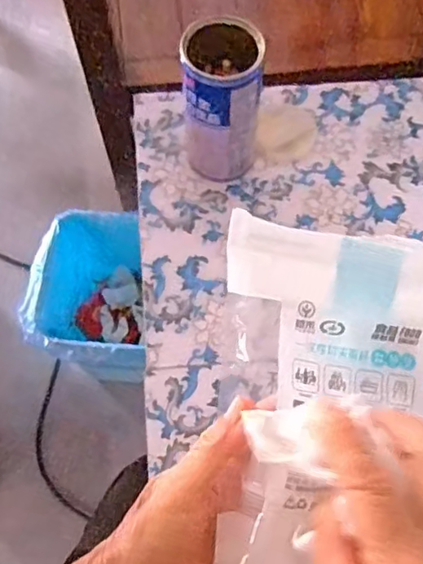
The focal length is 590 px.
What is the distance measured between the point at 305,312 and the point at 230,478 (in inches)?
3.77

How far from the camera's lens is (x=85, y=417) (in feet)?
3.449

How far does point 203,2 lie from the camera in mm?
894

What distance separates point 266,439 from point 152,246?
1.028 feet

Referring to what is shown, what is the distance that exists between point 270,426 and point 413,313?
0.110 meters

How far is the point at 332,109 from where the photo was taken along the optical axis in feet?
2.027

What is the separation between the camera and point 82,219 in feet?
3.091

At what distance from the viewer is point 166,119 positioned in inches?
24.10

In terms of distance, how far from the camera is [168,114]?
61.6 cm

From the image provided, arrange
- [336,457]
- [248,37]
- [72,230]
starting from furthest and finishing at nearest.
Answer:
1. [72,230]
2. [248,37]
3. [336,457]

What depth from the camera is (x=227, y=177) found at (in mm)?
565

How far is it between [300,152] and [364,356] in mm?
328

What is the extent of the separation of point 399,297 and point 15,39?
156.8 cm

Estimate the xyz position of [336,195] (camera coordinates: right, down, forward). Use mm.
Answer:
(119, -79, 571)

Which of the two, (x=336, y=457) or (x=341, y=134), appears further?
(x=341, y=134)

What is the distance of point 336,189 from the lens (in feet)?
1.882

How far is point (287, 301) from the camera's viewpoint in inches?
11.95

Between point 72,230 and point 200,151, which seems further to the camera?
point 72,230

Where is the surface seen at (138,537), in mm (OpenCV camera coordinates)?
(-34, 119, 260)

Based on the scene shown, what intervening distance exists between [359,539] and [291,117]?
476 mm

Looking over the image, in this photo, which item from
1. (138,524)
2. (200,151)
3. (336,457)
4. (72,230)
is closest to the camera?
(336,457)

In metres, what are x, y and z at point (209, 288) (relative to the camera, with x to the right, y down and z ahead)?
(-0.002, 0.007, 0.523)
